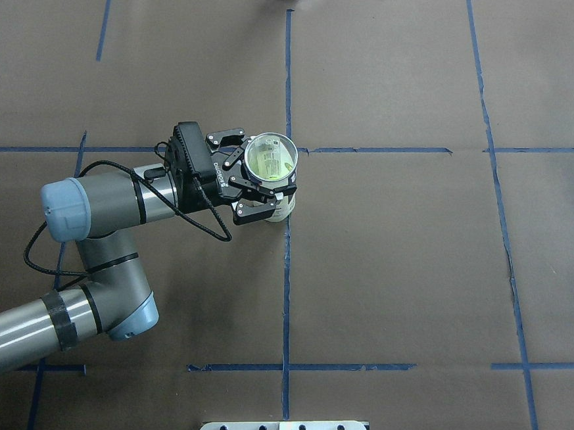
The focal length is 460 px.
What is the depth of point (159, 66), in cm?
96.9
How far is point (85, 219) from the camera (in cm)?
55.0
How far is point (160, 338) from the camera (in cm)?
76.7
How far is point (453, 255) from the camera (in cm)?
82.3
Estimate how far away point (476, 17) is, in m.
1.018
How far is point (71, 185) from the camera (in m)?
0.552
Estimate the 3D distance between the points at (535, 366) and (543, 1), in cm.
79.0
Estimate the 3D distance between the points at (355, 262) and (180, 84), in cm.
50.5
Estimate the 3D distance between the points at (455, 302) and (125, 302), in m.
0.537
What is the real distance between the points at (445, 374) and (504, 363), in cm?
10.1
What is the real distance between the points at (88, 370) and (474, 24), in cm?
102.3
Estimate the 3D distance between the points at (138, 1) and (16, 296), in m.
0.662
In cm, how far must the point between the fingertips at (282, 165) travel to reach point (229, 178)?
9.3
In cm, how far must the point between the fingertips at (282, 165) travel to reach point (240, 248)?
20.4
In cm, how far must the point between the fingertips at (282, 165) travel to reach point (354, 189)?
21.3
